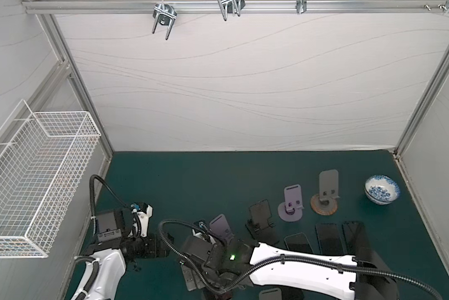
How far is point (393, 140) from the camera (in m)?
1.245
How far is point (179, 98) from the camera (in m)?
1.073
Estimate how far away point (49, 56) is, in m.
0.900
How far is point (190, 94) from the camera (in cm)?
106.5
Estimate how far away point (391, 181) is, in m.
1.087
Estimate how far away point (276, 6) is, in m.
0.814
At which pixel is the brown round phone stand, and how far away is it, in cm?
(325, 203), 107.3 cm
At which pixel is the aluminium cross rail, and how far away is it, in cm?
(30, 4), 78.7 cm
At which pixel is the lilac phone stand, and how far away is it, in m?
(291, 210), 1.023 m
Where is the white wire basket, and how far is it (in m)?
(14, 201), 0.696 m
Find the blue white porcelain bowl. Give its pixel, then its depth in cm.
(380, 189), 110.9 cm
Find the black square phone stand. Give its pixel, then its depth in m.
(253, 214), 0.937 m
